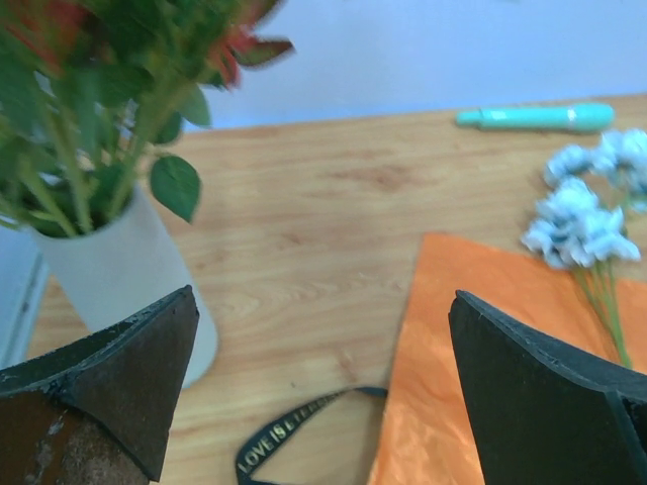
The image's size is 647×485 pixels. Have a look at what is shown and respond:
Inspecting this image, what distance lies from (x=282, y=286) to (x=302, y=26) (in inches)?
14.19

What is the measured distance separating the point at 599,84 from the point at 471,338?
81.1cm

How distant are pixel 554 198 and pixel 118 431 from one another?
539mm

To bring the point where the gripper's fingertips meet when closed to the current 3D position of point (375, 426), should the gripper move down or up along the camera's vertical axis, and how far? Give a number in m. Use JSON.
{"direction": "down", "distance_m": 0.152}

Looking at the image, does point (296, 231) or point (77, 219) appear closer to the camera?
point (77, 219)

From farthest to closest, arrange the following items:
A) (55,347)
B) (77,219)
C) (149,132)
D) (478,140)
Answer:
(478,140) > (55,347) > (77,219) > (149,132)

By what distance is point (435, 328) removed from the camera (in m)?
0.460

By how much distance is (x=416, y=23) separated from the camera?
0.618 m

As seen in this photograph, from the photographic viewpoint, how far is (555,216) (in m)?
0.515

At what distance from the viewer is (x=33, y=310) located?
508 mm

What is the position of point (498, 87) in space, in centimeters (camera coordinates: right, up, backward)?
(29.1, 25.7, -71.9)

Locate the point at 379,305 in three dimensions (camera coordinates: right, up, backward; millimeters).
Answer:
(62, -70, -484)

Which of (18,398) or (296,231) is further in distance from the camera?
(296,231)

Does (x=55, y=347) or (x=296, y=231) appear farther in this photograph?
(x=296, y=231)

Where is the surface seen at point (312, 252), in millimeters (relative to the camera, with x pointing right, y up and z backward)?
(-13, -12, -532)

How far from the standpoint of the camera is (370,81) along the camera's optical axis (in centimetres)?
67.5

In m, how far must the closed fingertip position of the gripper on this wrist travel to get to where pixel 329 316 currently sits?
0.332

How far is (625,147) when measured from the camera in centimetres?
49.9

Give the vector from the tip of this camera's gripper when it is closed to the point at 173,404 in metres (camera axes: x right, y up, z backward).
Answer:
(-0.043, -0.028, 0.023)

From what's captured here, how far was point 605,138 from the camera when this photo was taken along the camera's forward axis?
0.522 meters

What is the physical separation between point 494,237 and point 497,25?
1.078 feet

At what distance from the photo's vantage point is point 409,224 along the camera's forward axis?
22.07 inches

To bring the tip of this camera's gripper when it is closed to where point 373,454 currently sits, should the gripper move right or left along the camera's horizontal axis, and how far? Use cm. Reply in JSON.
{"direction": "right", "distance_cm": 4.5}

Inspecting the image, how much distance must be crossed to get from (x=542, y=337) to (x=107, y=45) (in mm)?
191

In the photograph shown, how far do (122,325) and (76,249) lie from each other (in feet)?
0.616

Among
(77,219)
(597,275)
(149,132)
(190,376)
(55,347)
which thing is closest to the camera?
(149,132)

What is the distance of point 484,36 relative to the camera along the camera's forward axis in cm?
64.7
